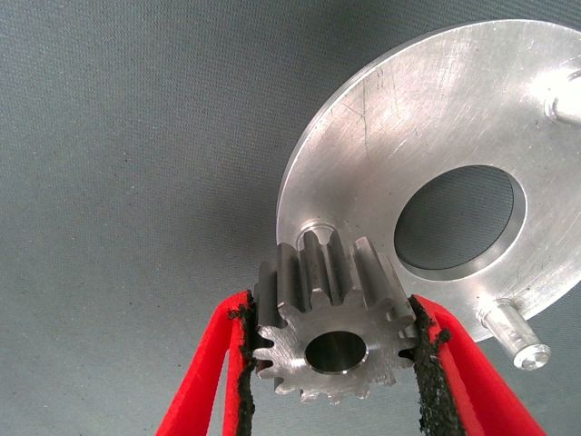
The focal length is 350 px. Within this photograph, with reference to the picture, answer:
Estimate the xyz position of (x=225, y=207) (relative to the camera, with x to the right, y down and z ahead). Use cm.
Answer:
(-2.5, -0.5, 12.7)

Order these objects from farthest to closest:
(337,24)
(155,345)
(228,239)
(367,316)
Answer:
(155,345) → (228,239) → (337,24) → (367,316)

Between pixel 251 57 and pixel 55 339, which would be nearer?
pixel 251 57

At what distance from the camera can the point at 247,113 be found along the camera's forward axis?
112 millimetres

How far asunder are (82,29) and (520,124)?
0.451 ft

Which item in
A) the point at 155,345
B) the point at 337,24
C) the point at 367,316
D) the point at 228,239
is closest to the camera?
the point at 367,316

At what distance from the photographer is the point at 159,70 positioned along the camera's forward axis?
0.339 feet

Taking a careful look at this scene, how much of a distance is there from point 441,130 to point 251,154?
0.06 meters

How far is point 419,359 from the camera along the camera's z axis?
84 mm

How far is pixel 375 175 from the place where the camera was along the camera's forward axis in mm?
122

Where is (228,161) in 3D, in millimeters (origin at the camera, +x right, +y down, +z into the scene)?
(-23, -20, 119)

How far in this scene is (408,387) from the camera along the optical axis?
19.0cm

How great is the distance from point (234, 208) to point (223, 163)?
0.02m

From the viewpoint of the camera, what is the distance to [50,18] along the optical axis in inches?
3.74

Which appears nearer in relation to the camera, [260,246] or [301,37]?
[301,37]

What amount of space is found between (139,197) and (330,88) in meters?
0.07

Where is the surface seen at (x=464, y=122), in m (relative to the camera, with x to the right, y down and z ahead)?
(0.055, -0.033, 0.115)

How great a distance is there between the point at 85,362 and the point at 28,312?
0.04 metres

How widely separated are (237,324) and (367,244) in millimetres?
40

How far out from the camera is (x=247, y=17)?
0.10 metres

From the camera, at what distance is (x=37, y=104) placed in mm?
105

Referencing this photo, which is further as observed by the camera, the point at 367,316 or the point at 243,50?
the point at 243,50

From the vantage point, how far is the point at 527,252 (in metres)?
0.14
